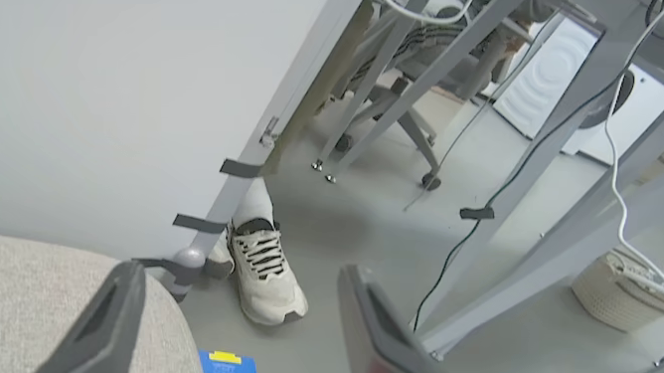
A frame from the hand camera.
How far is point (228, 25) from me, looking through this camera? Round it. 44 centimetres.
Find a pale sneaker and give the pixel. (265, 270)
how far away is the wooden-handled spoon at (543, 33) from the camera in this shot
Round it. Not in view.
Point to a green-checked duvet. Green-checked duvet not visible.
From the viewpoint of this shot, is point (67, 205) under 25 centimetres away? No.
